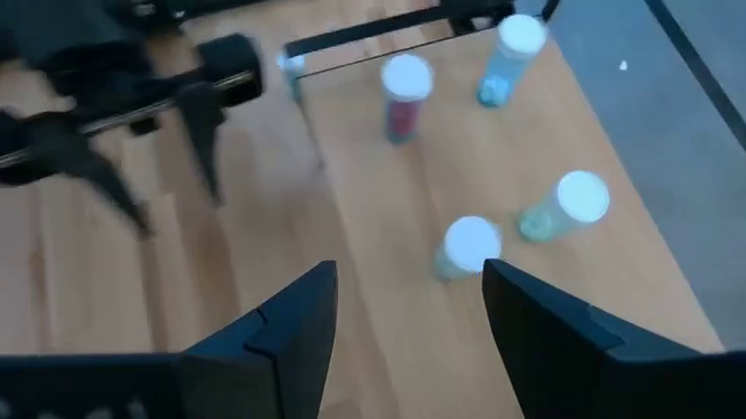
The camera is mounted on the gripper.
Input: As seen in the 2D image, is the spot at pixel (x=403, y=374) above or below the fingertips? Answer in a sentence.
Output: In the 2D image, the spot at pixel (x=403, y=374) is below the fingertips.
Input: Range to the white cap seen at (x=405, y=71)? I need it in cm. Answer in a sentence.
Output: I'd estimate 20.1 centimetres.
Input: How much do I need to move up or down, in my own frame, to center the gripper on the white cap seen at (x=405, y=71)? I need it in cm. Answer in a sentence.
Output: I'd say 5.4 centimetres up.
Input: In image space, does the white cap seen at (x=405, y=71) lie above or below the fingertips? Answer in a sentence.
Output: In the 2D image, the white cap seen at (x=405, y=71) is above the fingertips.
